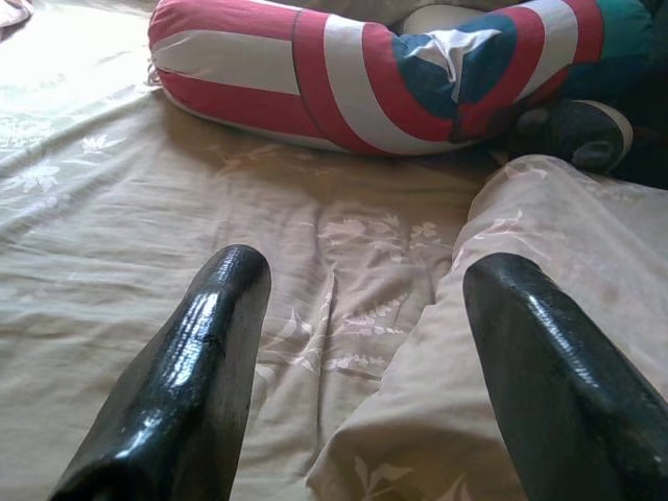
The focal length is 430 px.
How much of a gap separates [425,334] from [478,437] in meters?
0.116

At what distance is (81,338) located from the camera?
0.377 meters

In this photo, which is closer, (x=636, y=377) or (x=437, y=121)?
(x=636, y=377)

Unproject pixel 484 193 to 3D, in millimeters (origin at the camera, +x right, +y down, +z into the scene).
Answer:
(223, -90, 645)

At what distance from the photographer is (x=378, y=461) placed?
31.6cm

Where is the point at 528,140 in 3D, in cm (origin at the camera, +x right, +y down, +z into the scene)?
(30.5, -18.1, 67.5)

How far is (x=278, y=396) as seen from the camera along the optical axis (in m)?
0.379

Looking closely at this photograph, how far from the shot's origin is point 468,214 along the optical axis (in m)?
0.675

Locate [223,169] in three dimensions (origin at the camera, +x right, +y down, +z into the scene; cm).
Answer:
(-17.4, -12.4, 63.1)

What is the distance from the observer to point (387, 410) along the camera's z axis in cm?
31.4

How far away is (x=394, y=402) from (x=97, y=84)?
2.441ft

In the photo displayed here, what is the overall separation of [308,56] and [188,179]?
0.821 feet

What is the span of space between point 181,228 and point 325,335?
0.751 ft

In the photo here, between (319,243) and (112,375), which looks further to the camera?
(319,243)

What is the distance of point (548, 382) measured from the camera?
6.8 cm

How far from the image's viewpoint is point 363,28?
2.094 ft

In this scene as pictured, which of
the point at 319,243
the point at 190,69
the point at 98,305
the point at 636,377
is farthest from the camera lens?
the point at 190,69

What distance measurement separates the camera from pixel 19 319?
1.238 ft

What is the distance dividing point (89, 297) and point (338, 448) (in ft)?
0.934

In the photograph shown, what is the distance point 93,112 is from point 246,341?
72.4 centimetres

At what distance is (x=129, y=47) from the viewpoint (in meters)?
0.872

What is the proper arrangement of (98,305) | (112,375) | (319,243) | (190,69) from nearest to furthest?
(112,375) → (98,305) → (319,243) → (190,69)

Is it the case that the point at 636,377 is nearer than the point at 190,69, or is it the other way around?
the point at 636,377
